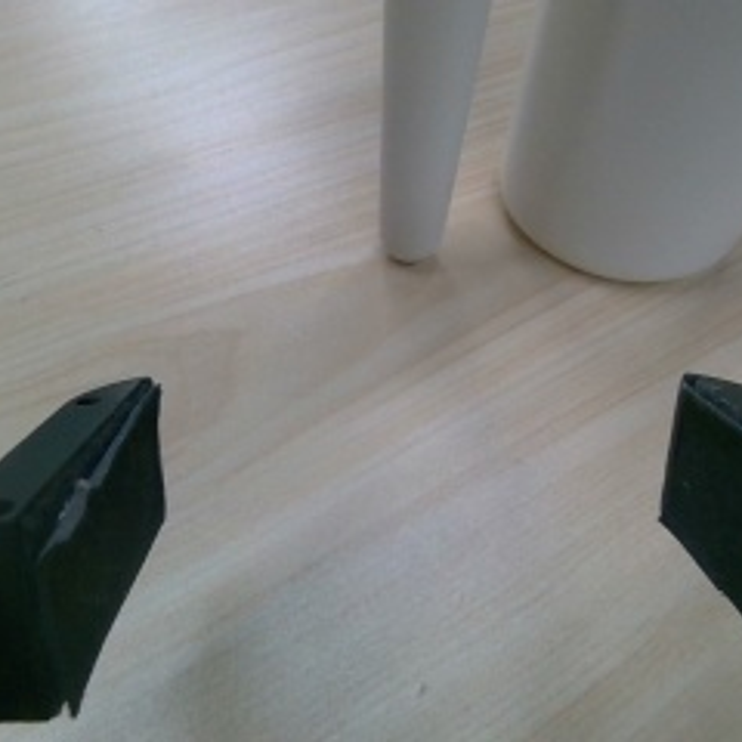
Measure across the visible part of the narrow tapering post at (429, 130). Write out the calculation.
Physical size ≈ 1.8 cm
Edge pixels: (381, 129), (465, 131)
Size in the image = sqrt((465 - 381)^2 + (131 - 129)^2) = 84 px
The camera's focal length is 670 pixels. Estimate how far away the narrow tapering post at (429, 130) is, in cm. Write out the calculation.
Distance from the camera = focal length * physical size / size in the image = 670 * 1.8 / 84 = 14.4 cm
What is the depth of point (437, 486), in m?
0.150
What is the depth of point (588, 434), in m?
0.159
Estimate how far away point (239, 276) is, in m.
0.183
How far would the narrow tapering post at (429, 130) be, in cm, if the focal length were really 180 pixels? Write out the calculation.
Distance from the camera = focal length * physical size / size in the image = 180 * 1.8 / 84 = 3.9 cm
